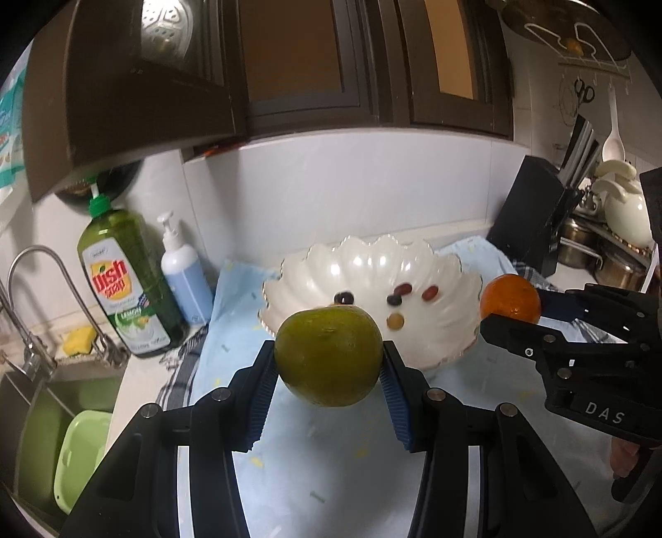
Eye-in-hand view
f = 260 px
Input: How much distance separates the camera from the spot at (263, 216)? (in cm) Reply in plain English.
Output: That's 37.9 cm.
Input: How much distance separates the camera from the spot at (221, 277)? (in cm) Reply in plain English.
Output: That's 38.3 cm.
Input: How much distance separates the camera from the spot at (285, 490)? (in cm) Reply in plain English.
Output: That's 16.6 cm.
Input: How much distance separates the camera from the spot at (507, 150)? (in cm) Reply in plain English.
Output: That's 42.2 cm.
Input: How much distance separates the camera from the spot at (268, 111)? (in cm) Reply in plain English.
Output: That's 41.3 cm.
Input: How much distance separates the camera from the spot at (426, 140)? (in cm) Reply in plain English.
Output: That's 37.6 cm.
Input: Camera distance of the spot at (270, 182)? (in cm) Reply in plain English.
Output: Close to 35.4 cm.
